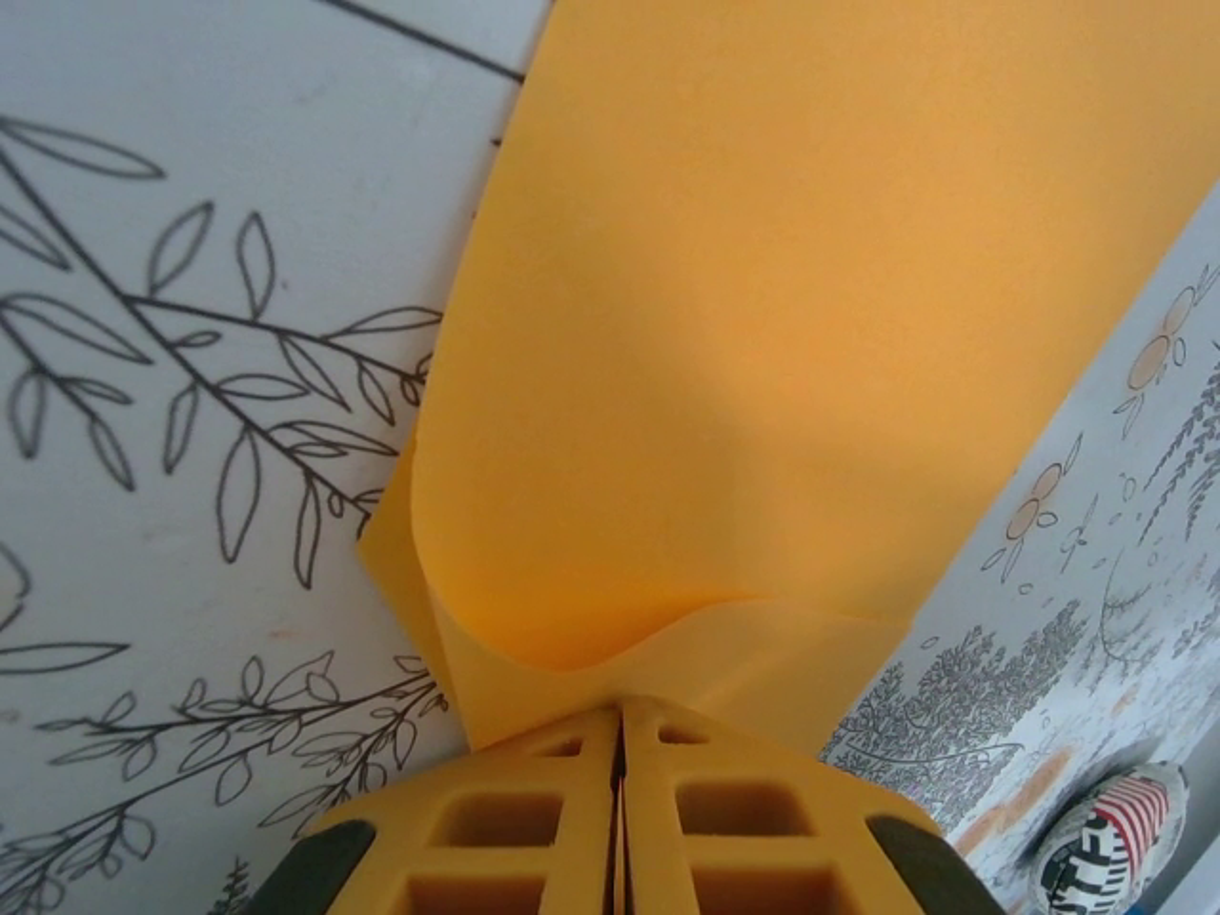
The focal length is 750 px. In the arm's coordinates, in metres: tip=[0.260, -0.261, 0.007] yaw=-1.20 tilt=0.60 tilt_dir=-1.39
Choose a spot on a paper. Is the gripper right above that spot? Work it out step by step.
Paper: pixel (803, 256)
Where the gripper would land: (613, 733)
Gap right in the image ≈ 0.023 m
Gap up in the image ≈ 0.056 m
Image right, in the arm's axes = (cos(yaw), sin(yaw)) = (cos(-1.20), sin(-1.20)) = (0.362, -0.932)
Image up, in the arm's axes = (-sin(yaw), cos(yaw)) = (0.932, 0.362)
Move = gap right * image right + gap up * image up = 0.023 * (0.362, -0.932) + 0.056 * (0.932, 0.362) = (0.061, -0.001) m
Target = tip + move = (0.260, -0.261) + (0.061, -0.001) = (0.321, -0.262) m
Length of the move = sqrt(0.061^2 + (-0.001)^2) = 0.061 m
Lined up (within 0.02 m)? 0.061 >= 0.02, so no
